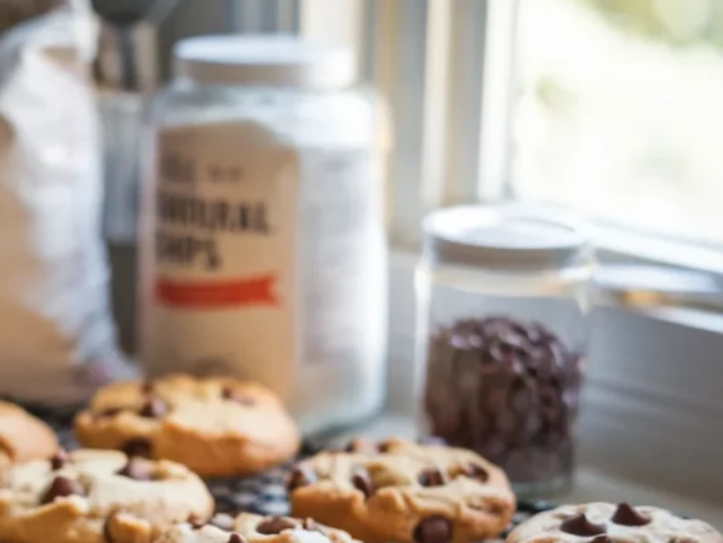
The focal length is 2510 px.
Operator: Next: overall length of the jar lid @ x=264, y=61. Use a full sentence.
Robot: The maximum extent of the jar lid @ x=264, y=61 is roughly 7.1 centimetres.
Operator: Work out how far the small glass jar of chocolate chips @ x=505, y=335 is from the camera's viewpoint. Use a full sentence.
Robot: Looking through the camera, the small glass jar of chocolate chips @ x=505, y=335 is about 95.4 centimetres away.
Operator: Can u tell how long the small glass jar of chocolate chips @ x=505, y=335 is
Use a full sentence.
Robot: The maximum extent of the small glass jar of chocolate chips @ x=505, y=335 is roughly 11.1 centimetres.
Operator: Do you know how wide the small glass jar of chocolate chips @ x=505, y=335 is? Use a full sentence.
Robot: To grasp the small glass jar of chocolate chips @ x=505, y=335, the gripper must open about 6.3 centimetres.
